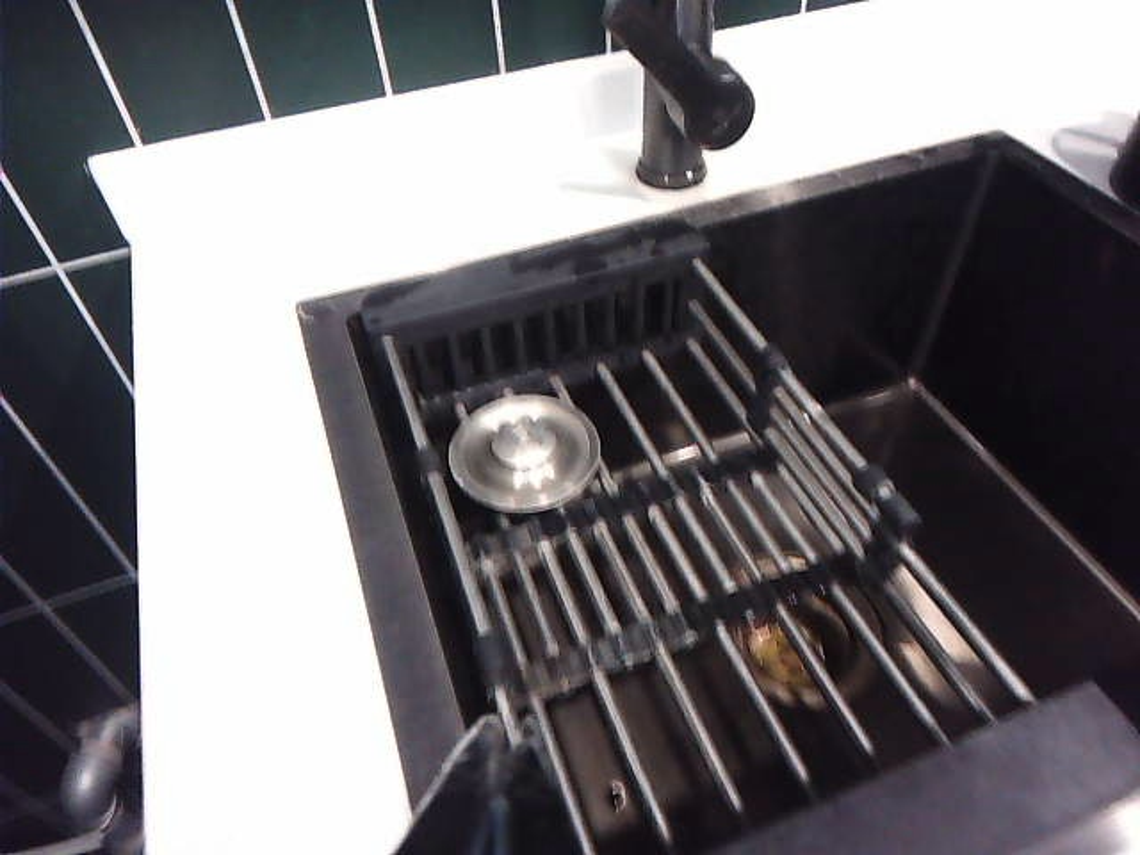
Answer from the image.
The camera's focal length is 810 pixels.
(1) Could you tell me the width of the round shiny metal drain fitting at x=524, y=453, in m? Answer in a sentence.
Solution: The width of the round shiny metal drain fitting at x=524, y=453 is 0.085m.
